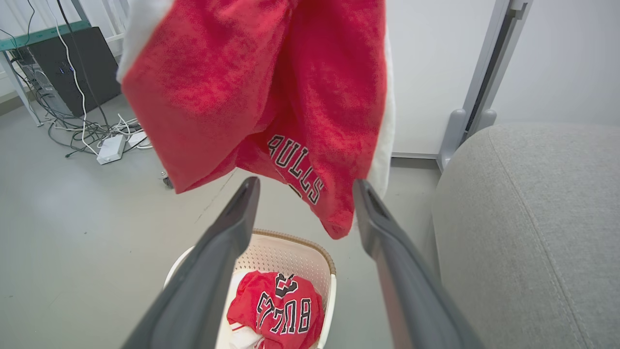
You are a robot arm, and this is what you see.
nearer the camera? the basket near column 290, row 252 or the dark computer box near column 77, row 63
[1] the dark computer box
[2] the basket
2
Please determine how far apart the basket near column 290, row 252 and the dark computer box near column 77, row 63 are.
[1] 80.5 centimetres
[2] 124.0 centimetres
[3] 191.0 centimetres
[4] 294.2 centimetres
3
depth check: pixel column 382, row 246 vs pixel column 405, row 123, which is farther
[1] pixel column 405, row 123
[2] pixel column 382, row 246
1
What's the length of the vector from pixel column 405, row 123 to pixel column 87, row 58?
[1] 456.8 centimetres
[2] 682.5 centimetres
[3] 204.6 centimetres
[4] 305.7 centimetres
3
